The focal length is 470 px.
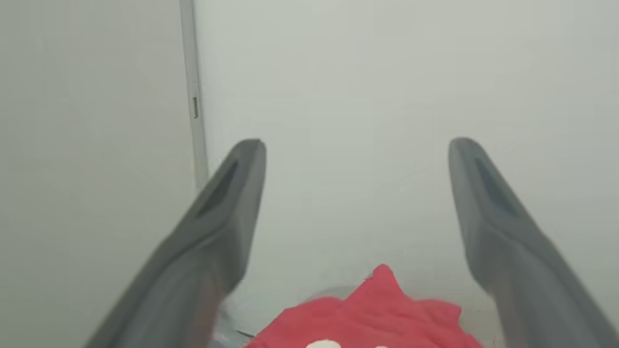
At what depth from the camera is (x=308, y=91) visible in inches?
28.73

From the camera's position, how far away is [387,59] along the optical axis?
64.4 cm

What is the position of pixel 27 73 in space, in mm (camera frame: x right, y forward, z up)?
(-340, 589, 123)

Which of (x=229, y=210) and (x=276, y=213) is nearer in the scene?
(x=229, y=210)

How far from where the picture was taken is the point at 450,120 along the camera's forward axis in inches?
24.64

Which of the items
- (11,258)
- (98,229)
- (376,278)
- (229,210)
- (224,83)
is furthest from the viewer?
(224,83)

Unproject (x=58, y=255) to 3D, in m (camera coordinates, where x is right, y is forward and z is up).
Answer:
(-0.333, 0.676, -0.107)

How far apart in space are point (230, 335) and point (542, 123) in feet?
2.329

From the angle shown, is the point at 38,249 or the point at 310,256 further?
the point at 310,256

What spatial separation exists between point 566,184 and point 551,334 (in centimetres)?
59.3

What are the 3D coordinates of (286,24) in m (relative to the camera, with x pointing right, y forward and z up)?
(-0.037, 0.711, 0.233)

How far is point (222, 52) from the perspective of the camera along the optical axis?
79.2cm

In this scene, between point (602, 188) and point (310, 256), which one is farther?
point (310, 256)

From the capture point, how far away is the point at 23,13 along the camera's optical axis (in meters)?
0.570

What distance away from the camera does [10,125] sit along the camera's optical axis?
58.7cm

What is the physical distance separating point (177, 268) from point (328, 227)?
28.42 inches

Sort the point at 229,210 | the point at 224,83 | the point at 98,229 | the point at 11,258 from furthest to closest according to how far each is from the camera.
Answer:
the point at 224,83 > the point at 98,229 > the point at 11,258 > the point at 229,210

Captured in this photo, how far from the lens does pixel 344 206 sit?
764mm

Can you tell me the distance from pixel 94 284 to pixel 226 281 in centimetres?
72.5

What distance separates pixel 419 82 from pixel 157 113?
0.415 meters

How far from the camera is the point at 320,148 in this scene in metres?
0.752

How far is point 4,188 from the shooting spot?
0.598m

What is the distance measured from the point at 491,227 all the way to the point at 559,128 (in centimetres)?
56.2
